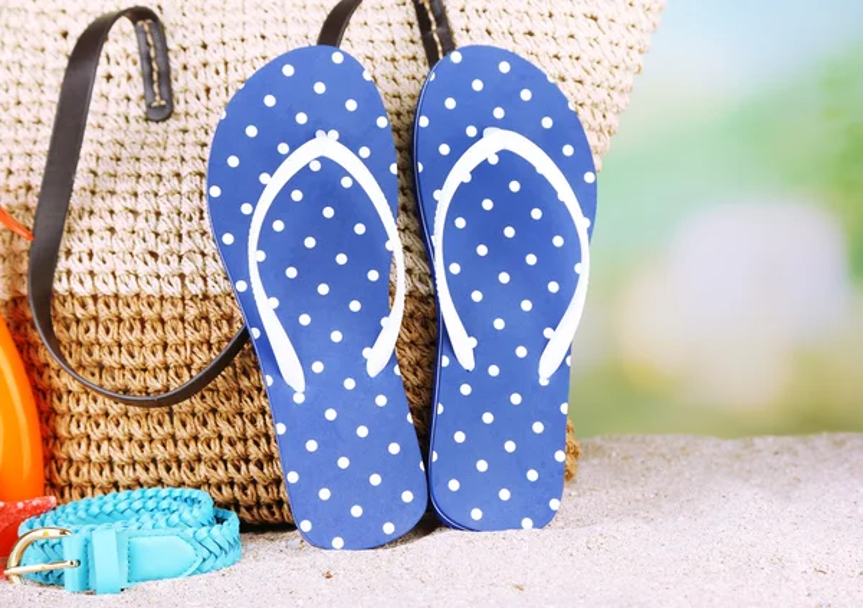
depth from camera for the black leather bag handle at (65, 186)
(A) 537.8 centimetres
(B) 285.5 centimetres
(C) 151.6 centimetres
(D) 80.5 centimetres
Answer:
D
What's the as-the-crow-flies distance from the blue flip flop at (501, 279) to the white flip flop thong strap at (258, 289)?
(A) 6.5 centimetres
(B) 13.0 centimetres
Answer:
B
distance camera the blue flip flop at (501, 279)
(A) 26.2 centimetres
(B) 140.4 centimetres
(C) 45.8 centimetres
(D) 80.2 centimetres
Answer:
D
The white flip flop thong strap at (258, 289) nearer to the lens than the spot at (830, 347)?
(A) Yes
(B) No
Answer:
A
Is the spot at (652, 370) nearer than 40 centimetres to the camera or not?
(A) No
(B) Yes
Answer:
A
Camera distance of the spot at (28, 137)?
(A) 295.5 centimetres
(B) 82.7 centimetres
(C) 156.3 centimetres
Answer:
B
